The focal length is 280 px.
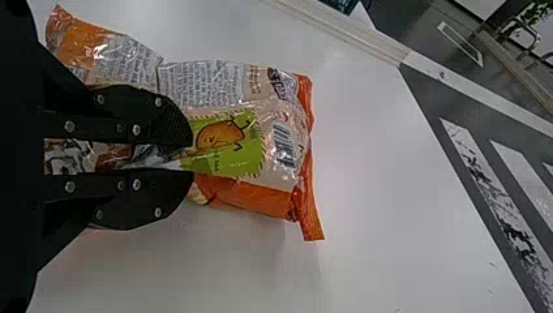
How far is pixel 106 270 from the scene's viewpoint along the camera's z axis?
0.167 meters

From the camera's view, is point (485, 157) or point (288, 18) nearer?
point (288, 18)

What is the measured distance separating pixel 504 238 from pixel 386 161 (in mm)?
2065

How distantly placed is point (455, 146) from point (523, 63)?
6.085 metres

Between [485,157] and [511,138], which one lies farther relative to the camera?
[511,138]

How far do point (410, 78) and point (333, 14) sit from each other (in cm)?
268.9

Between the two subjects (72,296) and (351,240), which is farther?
(351,240)

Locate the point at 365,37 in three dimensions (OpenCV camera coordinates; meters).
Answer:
(0.176, -0.246, 0.586)

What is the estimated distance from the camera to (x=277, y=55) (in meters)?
0.423

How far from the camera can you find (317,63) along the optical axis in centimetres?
46.6

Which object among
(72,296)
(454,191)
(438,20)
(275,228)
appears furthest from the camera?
(438,20)

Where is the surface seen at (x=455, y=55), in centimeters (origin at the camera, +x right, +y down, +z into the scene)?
(284.3, -162.6, 456.8)

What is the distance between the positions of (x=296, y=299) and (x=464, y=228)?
0.275 m

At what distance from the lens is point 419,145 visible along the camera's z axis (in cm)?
44.7

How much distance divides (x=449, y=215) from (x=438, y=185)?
0.160 ft

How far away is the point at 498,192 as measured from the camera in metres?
2.239

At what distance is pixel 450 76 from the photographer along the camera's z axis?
365.6 cm

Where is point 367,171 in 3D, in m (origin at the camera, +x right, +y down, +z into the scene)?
(0.105, 0.020, 0.347)

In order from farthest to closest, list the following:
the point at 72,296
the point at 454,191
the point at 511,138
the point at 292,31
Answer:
the point at 511,138, the point at 292,31, the point at 454,191, the point at 72,296

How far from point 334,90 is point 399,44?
10.84 inches

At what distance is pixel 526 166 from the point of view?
2877 millimetres

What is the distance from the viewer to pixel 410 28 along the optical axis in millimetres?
4253

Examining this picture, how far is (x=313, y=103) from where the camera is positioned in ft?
1.274
